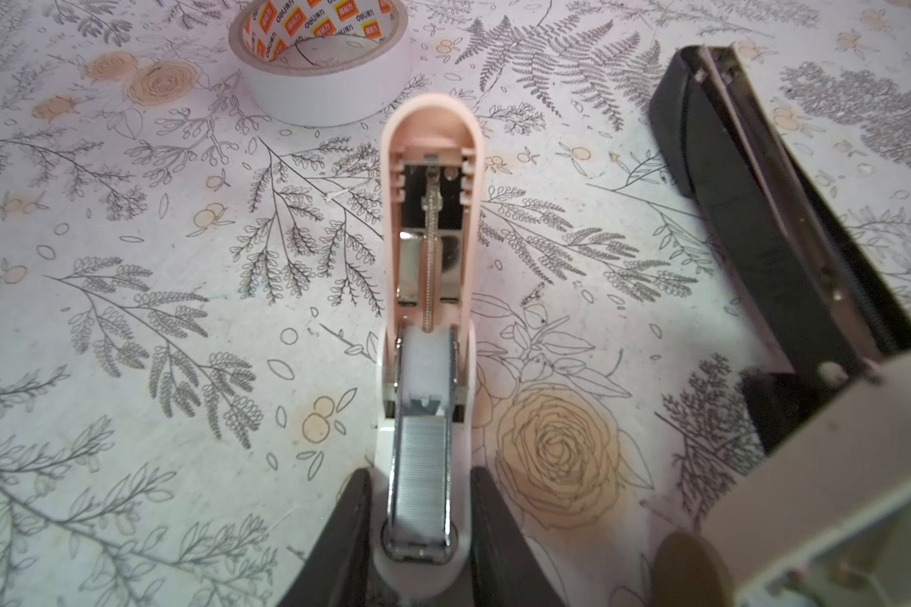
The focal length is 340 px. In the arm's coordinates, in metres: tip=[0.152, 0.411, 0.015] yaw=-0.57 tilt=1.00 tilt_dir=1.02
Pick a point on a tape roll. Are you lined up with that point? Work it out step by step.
Tape roll: pixel (324, 53)
Going straight down, the gripper lands at: (417, 488)
Gap right in the image ≈ -0.055 m
Gap up in the image ≈ 0.216 m
Image right, in the arm's axes = (cos(yaw), sin(yaw)) = (cos(-0.57), sin(-0.57)) = (0.842, -0.540)
Image up, in the arm's axes = (-sin(yaw), cos(yaw)) = (0.540, 0.842)
Move = gap right · image right + gap up · image up = -0.055 · (0.842, -0.540) + 0.216 · (0.540, 0.842) = (0.070, 0.212) m
Goal = tip + move = (0.152, 0.411) + (0.070, 0.212) = (0.222, 0.623) m
Length of the move = √(0.070² + 0.212²) = 0.223 m
Lined up (within 0.02 m)? 0.223 ≥ 0.02, so no
